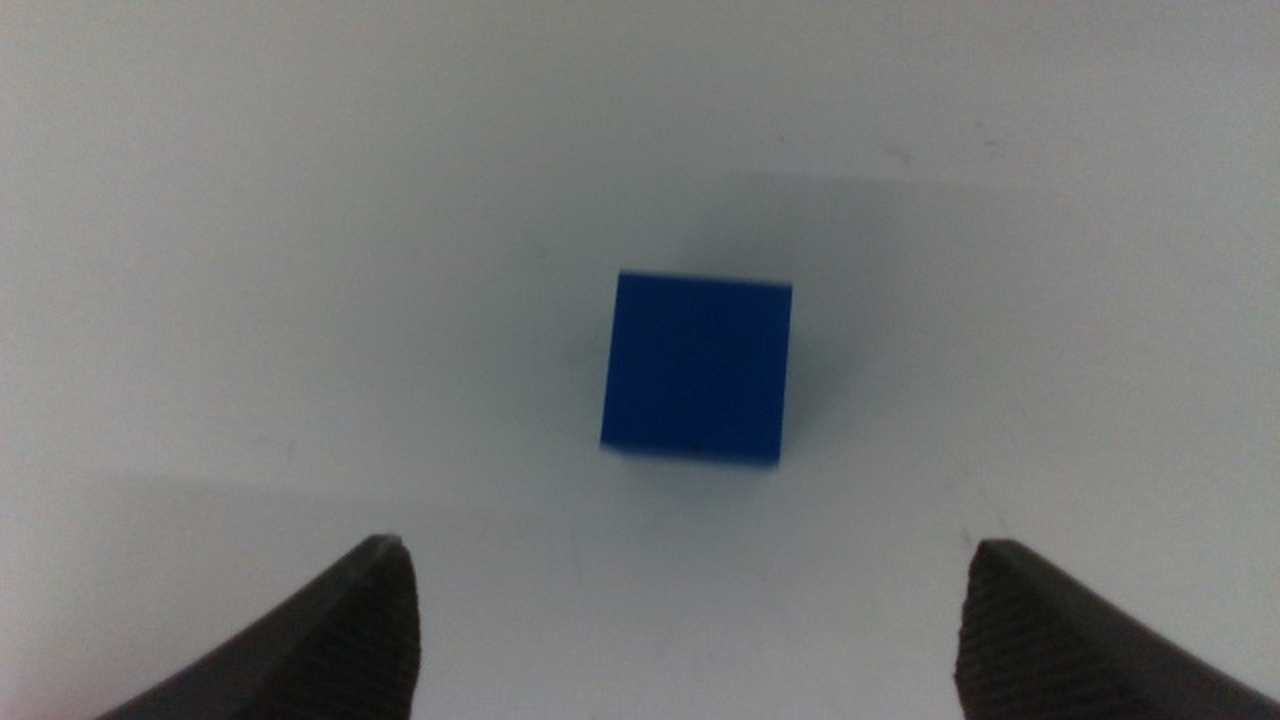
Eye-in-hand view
1. Hey, how wide's the blue cube (inches)?
About 1.9 inches, judging by the image.
2. What's the depth of the blue cube in this frame (inches)?
Roughly 10.0 inches from the viewpoint.
